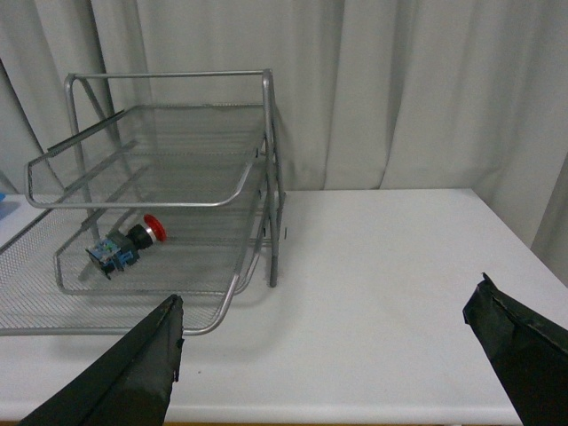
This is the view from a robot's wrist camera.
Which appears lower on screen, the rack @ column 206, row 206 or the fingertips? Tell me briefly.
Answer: The fingertips are lower in the image.
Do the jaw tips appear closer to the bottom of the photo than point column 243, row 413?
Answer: No.
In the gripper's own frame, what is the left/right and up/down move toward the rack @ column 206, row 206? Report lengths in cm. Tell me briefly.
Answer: The gripper should go 8.6 centimeters left and 9.6 centimeters down.
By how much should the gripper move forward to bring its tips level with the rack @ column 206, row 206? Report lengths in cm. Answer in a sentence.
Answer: In the pointing direction, the distance still to close between the jaws and the rack @ column 206, row 206 is 23.2 centimeters.
